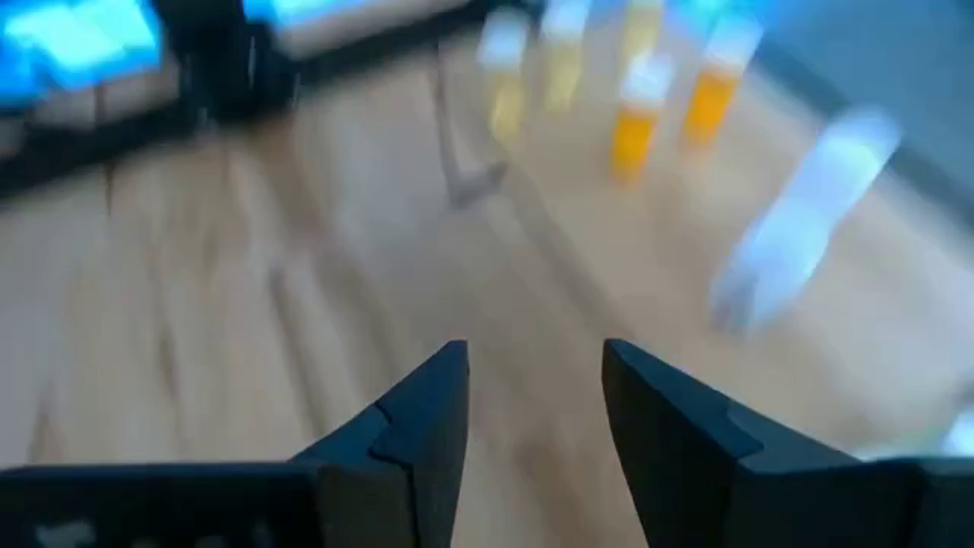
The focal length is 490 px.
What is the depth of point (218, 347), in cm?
42.3
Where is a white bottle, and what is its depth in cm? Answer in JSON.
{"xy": [766, 273], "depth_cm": 22.3}
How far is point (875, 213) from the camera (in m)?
0.286
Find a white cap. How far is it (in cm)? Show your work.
Pixel: (647, 81)
Edge pixels: (626, 77), (671, 83)
Size in the image = √((671 − 626)² + (83 − 77)²) = 45 px
Physical size ≈ 2.6 cm
Distance from the camera = focal length × physical size ÷ size in the image = 490 × 2.6 ÷ 45 = 28.3 cm
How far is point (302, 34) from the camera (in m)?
0.623
